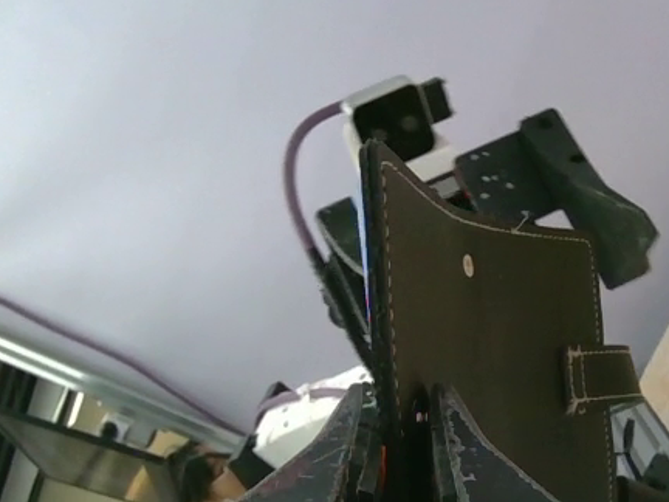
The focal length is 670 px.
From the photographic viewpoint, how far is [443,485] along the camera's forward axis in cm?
8.7

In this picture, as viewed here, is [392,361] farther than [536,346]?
No

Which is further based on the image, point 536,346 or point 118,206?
point 118,206

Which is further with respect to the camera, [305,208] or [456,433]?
[305,208]

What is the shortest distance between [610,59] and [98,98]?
611 millimetres

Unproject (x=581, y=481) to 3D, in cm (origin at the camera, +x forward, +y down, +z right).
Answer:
(19.5, 7.1, 7.6)

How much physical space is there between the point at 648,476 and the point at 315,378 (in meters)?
0.43

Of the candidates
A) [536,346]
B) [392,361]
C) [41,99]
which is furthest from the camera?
[41,99]

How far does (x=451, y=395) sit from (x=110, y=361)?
0.88 m

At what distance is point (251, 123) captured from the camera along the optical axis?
83.9 centimetres

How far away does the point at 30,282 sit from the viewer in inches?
36.73

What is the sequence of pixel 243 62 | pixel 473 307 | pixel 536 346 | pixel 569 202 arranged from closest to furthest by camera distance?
pixel 473 307, pixel 536 346, pixel 569 202, pixel 243 62

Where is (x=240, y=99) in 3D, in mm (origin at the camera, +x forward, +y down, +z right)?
(836, -178, -108)

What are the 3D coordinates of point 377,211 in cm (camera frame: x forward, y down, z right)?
(12.9, -0.7, 0.9)

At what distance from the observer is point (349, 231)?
0.34 meters

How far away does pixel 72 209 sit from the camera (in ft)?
2.96

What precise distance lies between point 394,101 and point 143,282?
61.3 cm

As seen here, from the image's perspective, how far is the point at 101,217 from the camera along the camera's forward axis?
89.7 centimetres

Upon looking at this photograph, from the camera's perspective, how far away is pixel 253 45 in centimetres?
82.3

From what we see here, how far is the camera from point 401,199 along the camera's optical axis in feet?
0.45

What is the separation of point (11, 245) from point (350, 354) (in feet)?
1.51

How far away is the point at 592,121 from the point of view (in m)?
0.76

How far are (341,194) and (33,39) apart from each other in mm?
410
